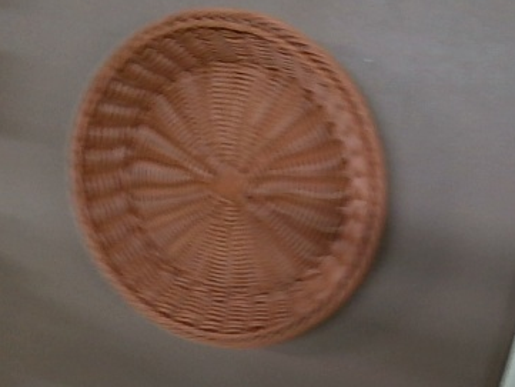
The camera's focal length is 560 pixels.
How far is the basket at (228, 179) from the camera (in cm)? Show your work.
Actual size ≈ 28.9 cm
Edges: (228, 10), (228, 346)
Size in pixels = 346 − 10 = 336 px
Distance from the camera = focal length × actual size ÷ size in pixels = 560 × 28.9 ÷ 336 = 48.2 cm
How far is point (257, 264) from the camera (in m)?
0.536
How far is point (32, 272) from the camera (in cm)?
60.8
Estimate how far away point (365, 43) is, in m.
0.477
